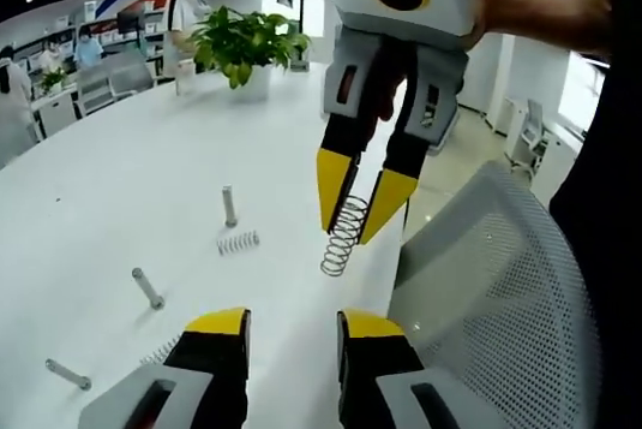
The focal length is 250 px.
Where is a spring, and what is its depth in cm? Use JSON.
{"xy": [239, 243], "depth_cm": 30.3}
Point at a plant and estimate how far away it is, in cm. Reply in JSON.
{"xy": [234, 40], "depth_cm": 62.7}
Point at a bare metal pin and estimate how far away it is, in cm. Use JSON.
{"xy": [156, 301], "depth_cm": 21.5}
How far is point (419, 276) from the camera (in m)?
0.285
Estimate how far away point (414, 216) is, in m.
1.653
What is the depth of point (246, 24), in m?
0.617
